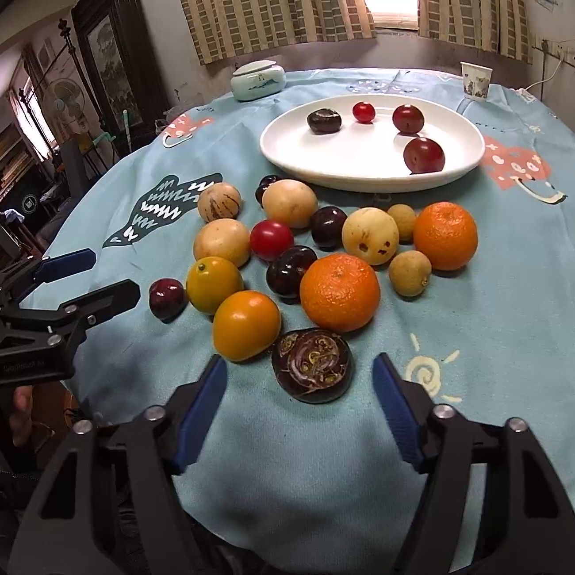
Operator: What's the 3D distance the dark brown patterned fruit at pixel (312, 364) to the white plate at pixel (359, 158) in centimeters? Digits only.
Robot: 22.9
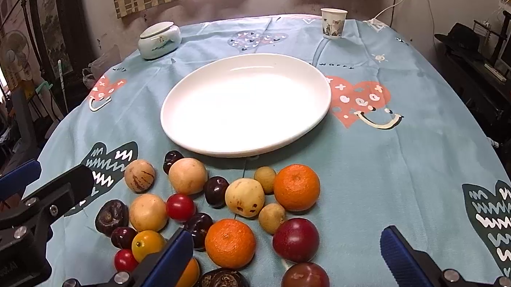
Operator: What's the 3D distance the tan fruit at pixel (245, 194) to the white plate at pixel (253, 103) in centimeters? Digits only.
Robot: 18.0
